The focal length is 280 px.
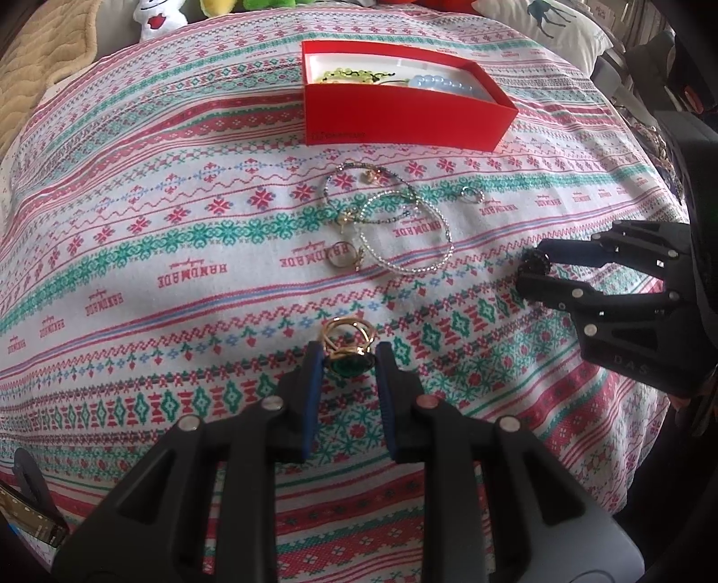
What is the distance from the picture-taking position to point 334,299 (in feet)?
0.48

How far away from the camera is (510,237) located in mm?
174

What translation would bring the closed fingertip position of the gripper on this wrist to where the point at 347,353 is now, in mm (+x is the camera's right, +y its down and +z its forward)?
(0, -6, -20)

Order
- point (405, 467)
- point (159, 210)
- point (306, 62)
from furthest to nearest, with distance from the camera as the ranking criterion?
1. point (306, 62)
2. point (159, 210)
3. point (405, 467)

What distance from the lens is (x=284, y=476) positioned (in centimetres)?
9.9

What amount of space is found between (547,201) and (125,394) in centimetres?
35.0

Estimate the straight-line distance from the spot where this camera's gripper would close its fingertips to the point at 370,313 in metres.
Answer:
0.03

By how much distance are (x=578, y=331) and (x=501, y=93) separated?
0.22 m

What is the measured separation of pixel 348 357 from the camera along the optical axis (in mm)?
111

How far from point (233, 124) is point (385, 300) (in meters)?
0.20

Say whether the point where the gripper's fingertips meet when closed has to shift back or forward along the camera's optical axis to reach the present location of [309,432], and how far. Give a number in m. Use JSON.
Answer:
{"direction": "back", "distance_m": 0.057}

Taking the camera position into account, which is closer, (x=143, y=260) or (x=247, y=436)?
(x=247, y=436)

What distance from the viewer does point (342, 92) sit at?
15.4 centimetres

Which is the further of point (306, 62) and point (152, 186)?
point (306, 62)

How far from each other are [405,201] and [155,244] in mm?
164

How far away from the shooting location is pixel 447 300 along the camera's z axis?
15.0 centimetres

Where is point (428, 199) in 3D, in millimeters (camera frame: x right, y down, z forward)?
(57, -59, 185)

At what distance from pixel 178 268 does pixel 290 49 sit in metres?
0.32

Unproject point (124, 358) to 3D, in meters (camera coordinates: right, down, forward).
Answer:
(-0.129, 0.044, 0.115)

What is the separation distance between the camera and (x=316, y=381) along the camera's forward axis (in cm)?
9.5

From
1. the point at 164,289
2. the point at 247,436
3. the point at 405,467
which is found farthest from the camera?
the point at 164,289

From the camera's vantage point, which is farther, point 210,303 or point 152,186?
point 152,186

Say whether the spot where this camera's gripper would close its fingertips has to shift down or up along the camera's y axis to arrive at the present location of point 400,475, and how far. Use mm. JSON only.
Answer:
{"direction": "down", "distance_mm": 54}

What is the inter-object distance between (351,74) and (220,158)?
0.13 metres

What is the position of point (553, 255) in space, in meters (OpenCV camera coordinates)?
(0.146, -0.020, 0.155)

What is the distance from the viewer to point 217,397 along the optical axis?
117 millimetres

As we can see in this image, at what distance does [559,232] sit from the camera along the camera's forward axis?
7.30 inches
